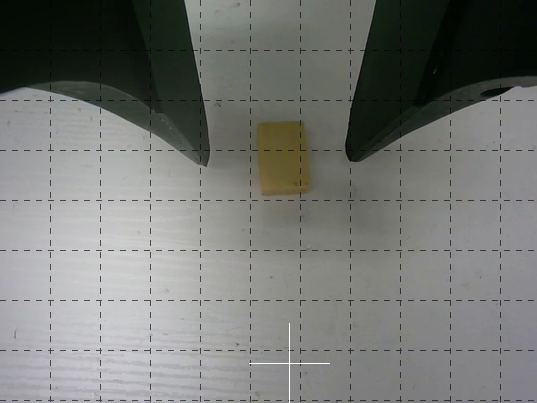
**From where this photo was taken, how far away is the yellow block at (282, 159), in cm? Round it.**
The depth is 15cm.

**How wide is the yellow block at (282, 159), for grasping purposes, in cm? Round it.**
Just about 2cm.

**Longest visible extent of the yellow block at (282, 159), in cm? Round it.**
3cm or so.

